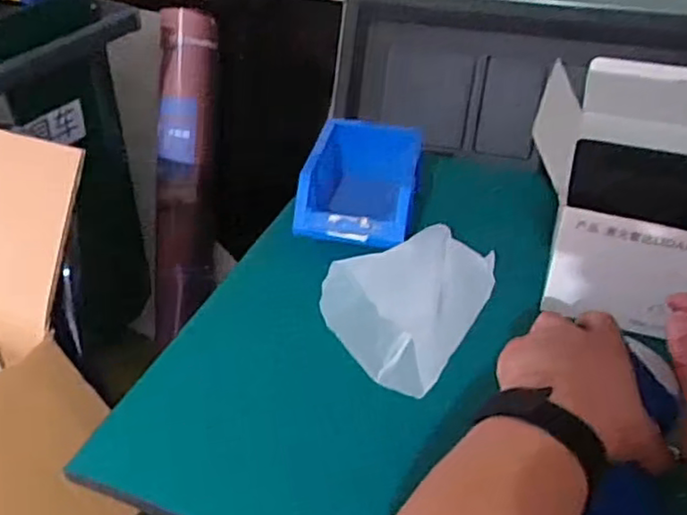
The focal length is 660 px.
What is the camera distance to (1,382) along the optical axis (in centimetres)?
63.3

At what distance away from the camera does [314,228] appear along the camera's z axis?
27.69 inches

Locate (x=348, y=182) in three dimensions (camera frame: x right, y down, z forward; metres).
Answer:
(0.006, -0.084, 0.747)

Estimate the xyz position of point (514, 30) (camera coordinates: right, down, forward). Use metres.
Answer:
(0.273, -0.362, 1.059)

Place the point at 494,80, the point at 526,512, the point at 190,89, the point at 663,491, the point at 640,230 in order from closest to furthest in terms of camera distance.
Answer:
the point at 526,512, the point at 663,491, the point at 640,230, the point at 494,80, the point at 190,89

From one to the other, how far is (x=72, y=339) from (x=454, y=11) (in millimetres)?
762

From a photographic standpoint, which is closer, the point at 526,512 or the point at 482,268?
the point at 526,512

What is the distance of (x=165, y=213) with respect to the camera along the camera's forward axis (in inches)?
54.39

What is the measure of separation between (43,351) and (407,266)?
0.372 meters

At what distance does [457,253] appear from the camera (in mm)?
668

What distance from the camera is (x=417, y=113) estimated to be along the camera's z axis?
111.7 cm

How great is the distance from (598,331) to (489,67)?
629 millimetres

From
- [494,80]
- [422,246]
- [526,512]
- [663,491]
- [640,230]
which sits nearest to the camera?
[526,512]

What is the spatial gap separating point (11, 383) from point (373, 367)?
35.0 centimetres

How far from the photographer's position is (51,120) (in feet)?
3.645

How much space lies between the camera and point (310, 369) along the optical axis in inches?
23.99

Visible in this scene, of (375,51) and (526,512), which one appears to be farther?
(375,51)

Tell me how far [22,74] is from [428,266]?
2.395 feet

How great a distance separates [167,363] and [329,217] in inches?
9.01

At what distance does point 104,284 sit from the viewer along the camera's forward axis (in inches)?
51.68

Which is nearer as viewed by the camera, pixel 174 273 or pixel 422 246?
pixel 422 246

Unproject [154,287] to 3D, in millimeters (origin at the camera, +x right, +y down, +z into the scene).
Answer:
(-398, 63, 1397)

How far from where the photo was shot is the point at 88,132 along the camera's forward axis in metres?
1.198
